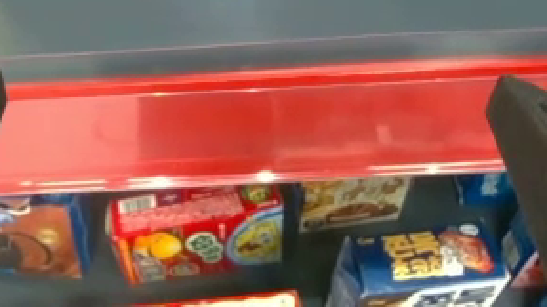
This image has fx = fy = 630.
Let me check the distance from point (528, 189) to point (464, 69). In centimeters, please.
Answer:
about 10.4 centimetres
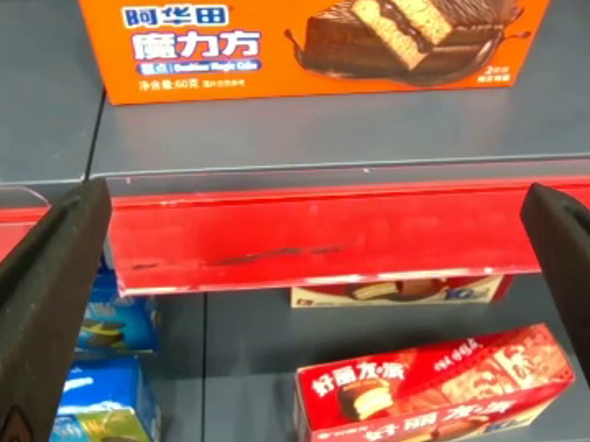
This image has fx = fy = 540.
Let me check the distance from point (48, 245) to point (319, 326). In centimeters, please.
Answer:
about 50.3 centimetres
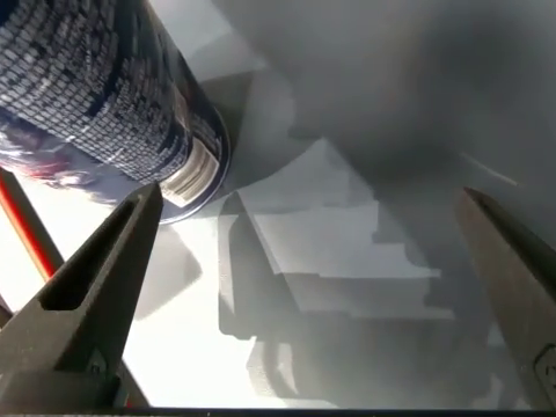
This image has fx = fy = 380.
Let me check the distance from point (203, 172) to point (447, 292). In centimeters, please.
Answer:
about 11.9 centimetres
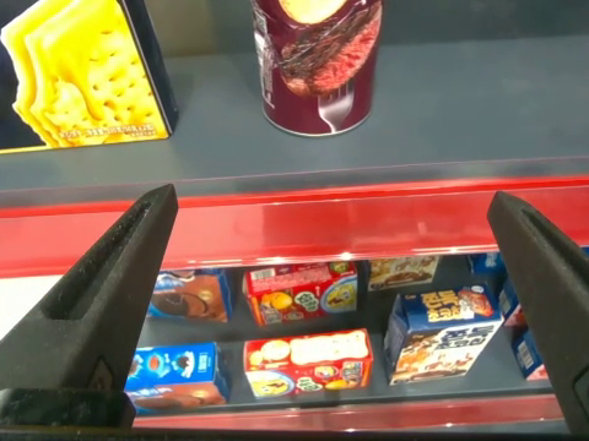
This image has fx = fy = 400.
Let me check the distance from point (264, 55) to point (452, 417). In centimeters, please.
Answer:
about 51.1 centimetres
